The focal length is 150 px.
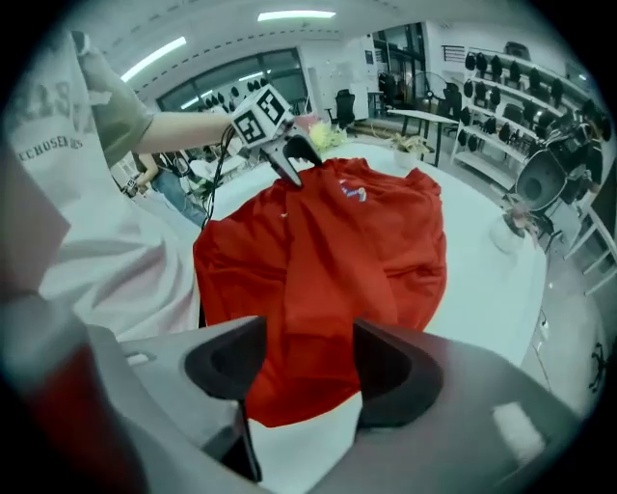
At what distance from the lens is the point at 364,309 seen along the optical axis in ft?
0.440

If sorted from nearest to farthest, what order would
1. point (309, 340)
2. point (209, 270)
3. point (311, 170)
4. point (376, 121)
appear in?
1. point (309, 340)
2. point (209, 270)
3. point (311, 170)
4. point (376, 121)

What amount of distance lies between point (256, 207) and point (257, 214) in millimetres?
30

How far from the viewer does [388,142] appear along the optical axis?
2367 millimetres

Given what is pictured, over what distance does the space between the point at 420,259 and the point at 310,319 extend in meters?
0.144

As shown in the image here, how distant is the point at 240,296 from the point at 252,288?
2.2 cm

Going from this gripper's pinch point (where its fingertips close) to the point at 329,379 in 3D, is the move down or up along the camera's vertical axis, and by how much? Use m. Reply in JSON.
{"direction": "down", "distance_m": 0.066}

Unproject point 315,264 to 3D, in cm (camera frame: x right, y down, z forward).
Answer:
(1.0, 2.1, 17.9)

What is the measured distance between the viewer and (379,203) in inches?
8.63

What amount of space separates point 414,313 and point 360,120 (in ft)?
16.478

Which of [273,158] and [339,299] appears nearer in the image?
[339,299]

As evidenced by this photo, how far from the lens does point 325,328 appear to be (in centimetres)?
12.9

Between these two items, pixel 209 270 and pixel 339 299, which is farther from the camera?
pixel 209 270

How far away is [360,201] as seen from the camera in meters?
0.239

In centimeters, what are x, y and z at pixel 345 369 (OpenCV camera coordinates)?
(3.4, 11.0, 10.8)

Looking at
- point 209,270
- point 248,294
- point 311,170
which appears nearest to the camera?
point 248,294

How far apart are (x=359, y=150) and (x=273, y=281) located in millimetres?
472

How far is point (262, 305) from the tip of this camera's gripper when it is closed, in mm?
79

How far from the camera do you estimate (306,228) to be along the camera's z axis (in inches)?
8.53

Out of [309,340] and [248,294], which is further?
[248,294]

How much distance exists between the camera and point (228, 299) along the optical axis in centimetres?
18.4

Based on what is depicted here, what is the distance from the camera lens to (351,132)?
121.24 inches

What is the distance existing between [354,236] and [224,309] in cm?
20.2

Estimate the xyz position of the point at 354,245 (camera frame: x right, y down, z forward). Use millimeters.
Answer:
(58, -3, 177)

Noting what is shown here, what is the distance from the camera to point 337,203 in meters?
0.225

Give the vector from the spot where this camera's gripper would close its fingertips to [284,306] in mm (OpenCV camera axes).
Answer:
(-18, 10, 44)

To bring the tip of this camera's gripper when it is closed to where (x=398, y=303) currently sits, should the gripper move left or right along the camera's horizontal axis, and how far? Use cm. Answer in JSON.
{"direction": "right", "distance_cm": 10.4}
